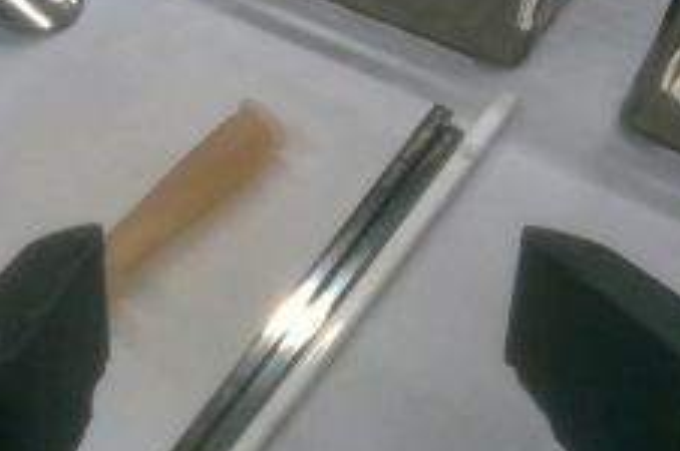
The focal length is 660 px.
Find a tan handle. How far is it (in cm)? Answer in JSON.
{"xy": [230, 154], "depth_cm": 20.7}
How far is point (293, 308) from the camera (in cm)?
19.1
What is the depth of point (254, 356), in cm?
18.4
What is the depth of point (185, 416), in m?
0.178
